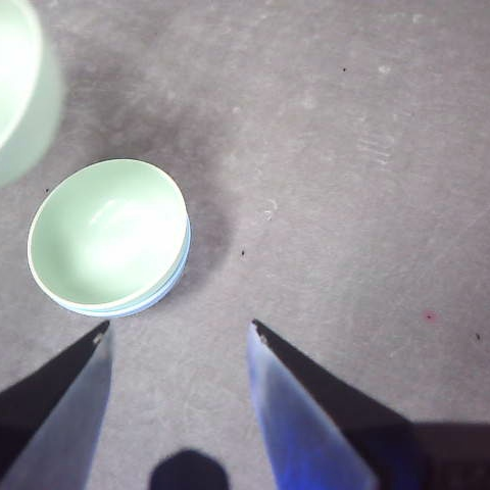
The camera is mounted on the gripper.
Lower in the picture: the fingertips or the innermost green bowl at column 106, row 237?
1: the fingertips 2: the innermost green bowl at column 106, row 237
1
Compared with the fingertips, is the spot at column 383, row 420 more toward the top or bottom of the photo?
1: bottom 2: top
1
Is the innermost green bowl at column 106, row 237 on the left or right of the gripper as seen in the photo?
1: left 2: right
1
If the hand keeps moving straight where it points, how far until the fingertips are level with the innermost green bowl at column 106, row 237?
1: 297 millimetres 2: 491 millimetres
1
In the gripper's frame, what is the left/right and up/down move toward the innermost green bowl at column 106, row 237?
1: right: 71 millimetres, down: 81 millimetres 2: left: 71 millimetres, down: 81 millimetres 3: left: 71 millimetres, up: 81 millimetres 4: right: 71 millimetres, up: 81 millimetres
2
